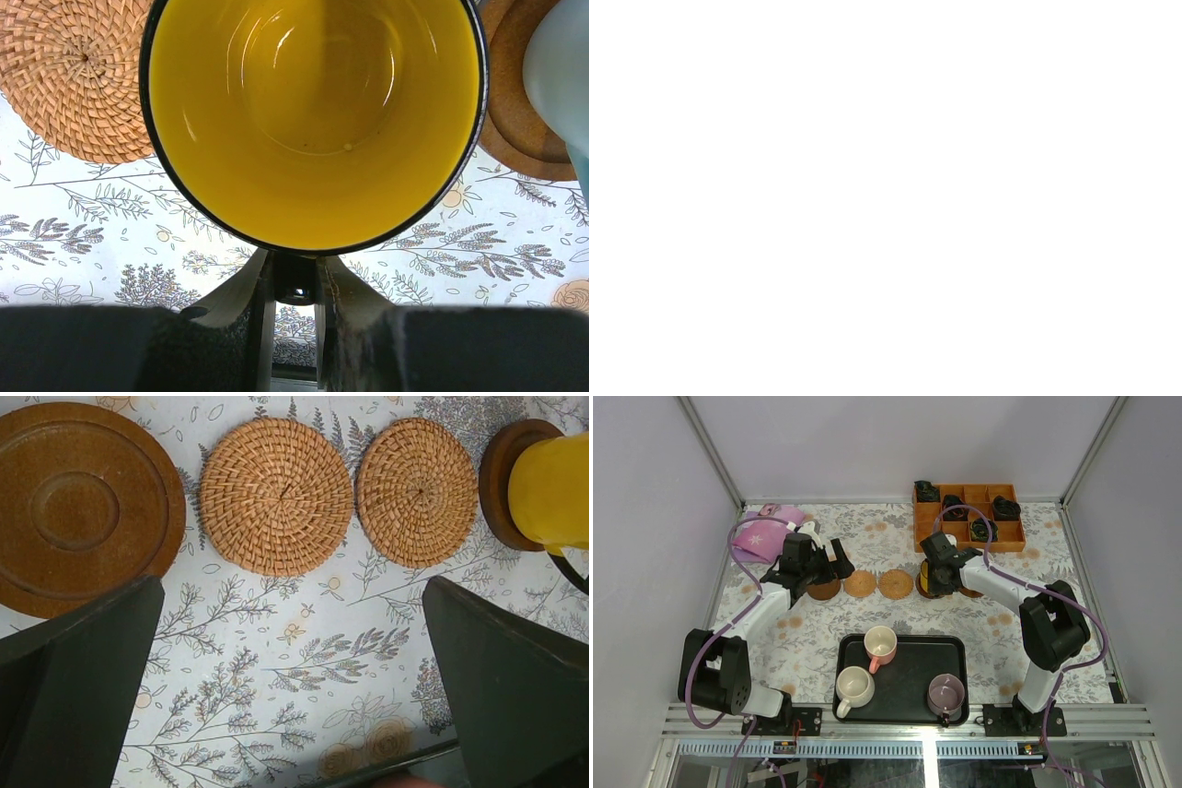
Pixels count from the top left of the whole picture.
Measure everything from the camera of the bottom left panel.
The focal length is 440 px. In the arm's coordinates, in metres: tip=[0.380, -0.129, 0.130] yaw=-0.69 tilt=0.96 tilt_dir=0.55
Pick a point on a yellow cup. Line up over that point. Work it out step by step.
Yellow cup: at (570, 489)
Spot straight below the gripper: (207, 563)
Offset right in the picture ≈ 0.224 m
Offset up in the picture ≈ 0.047 m
Picture right, in the arm's axes = (cos(yaw), sin(yaw)) = (cos(-0.69), sin(-0.69)) = (0.771, -0.637)
Picture up, in the arm's axes = (-sin(yaw), cos(yaw)) = (0.637, 0.771)
Move = offset right × picture right + offset up × picture up = 0.224 × (0.771, -0.637) + 0.047 × (0.637, 0.771) = (0.203, -0.106) m
Goal = tip + move = (0.380, -0.129) + (0.203, -0.106) = (0.583, -0.235) m
Length of the move = √(0.203² + (-0.106)²) = 0.229 m
Already lined up (within 0.02 m)? 0.229 ≥ 0.02, so no
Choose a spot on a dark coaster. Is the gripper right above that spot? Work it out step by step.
Dark coaster: at (501, 483)
Spot straight below the gripper: (207, 563)
Offset right in the picture ≈ 0.225 m
Offset up in the picture ≈ 0.057 m
Picture right, in the arm's axes = (cos(yaw), sin(yaw)) = (cos(-0.69), sin(-0.69)) = (0.771, -0.637)
Picture up, in the arm's axes = (-sin(yaw), cos(yaw)) = (0.637, 0.771)
Move = offset right × picture right + offset up × picture up = 0.225 × (0.771, -0.637) + 0.057 × (0.637, 0.771) = (0.210, -0.099) m
Goal = tip + move = (0.380, -0.129) + (0.210, -0.099) = (0.590, -0.228) m
Length of the move = √(0.210² + (-0.099)²) = 0.232 m
Lined up (within 0.02 m)? 0.232 ≥ 0.02, so no
